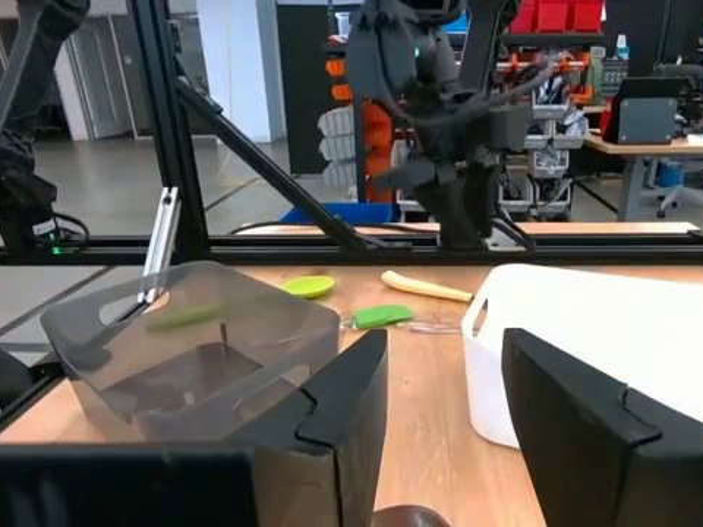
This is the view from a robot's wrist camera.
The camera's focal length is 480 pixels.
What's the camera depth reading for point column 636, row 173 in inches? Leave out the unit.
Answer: 85.3
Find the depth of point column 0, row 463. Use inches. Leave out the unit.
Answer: 1.5
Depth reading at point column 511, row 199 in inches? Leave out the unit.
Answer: 82.3
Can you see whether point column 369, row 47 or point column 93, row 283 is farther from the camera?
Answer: point column 93, row 283
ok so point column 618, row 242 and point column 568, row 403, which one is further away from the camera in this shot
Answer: point column 618, row 242
